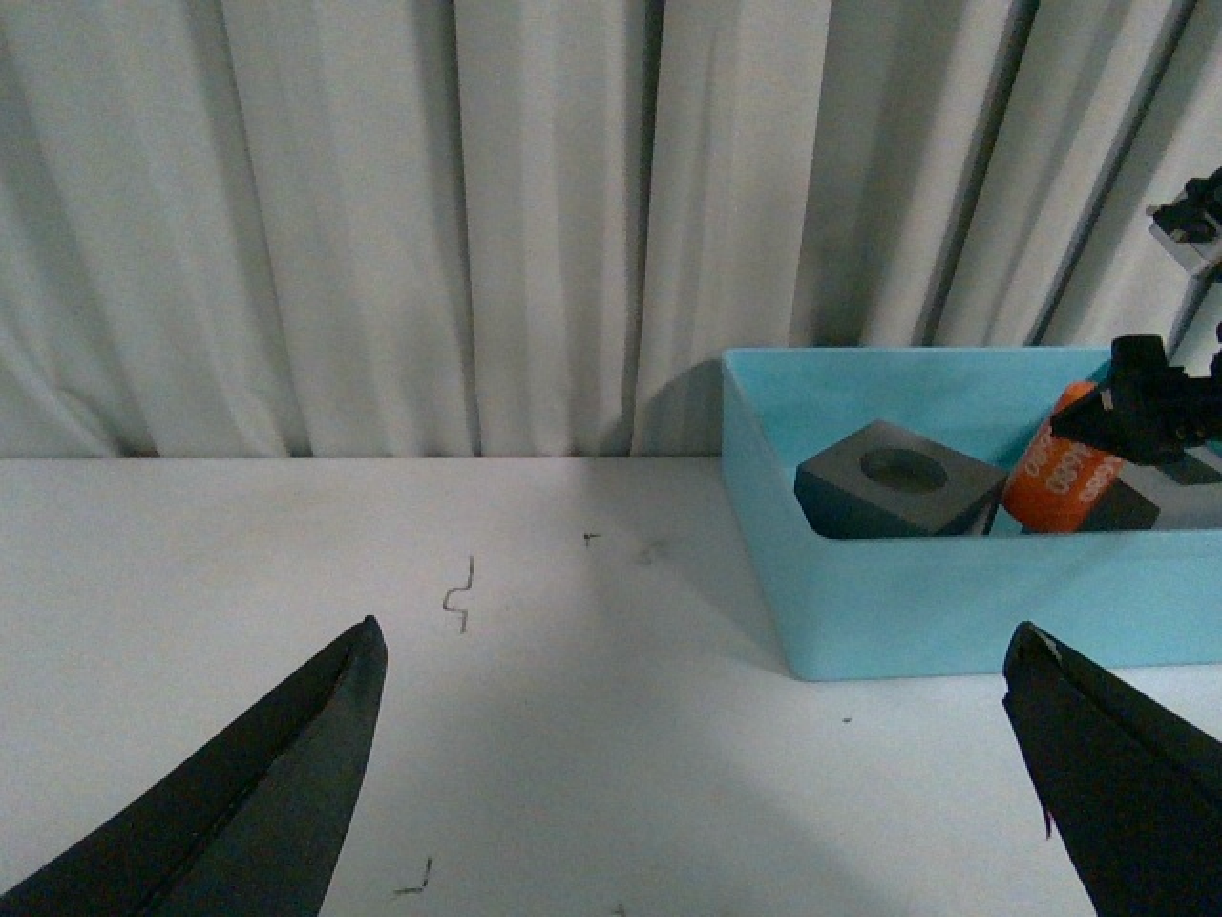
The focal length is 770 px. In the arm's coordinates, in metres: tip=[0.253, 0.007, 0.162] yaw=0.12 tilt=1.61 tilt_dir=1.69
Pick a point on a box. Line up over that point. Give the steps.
Box: at (917, 593)
Going straight down, the gripper lands: below the image
Error right in the image ~ 0.152 m
Error up in the image ~ 0.225 m
Image right, in the arm's axes = (cos(yaw), sin(yaw)) = (cos(0.12), sin(0.12)) = (0.993, 0.120)
Image up, in the arm's axes = (-sin(yaw), cos(yaw)) = (-0.120, 0.993)
Move = error right * image right + error up * image up = 0.152 * (0.993, 0.120) + 0.225 * (-0.120, 0.993) = (0.124, 0.242) m
Goal = tip + move = (0.253, 0.007) + (0.124, 0.242) = (0.377, 0.249) m
Distance to move = sqrt(0.124**2 + 0.242**2) = 0.272 m
Lined up already (within 0.02 m)? 0.272 >= 0.02, so no
